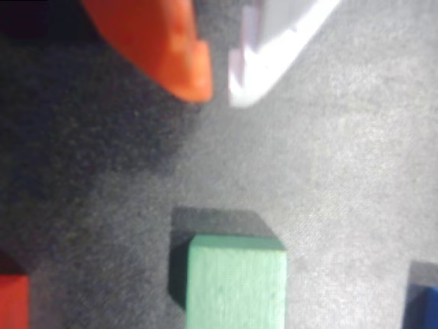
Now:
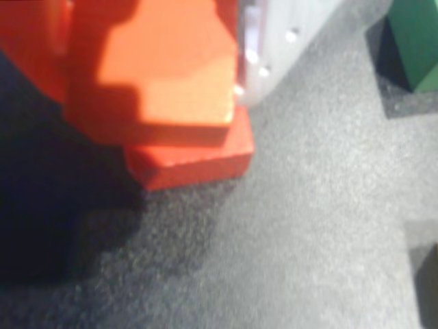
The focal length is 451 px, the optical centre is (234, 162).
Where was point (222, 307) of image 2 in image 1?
out of view
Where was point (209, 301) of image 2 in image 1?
out of view
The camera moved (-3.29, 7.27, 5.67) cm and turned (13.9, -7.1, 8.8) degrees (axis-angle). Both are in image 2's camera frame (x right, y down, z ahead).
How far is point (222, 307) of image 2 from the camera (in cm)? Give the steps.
In image 1: out of view, so can't triangulate
Depth ≈ 6.5 cm
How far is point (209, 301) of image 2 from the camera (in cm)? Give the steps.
In image 1: out of view, so can't triangulate
Depth ≈ 6.6 cm
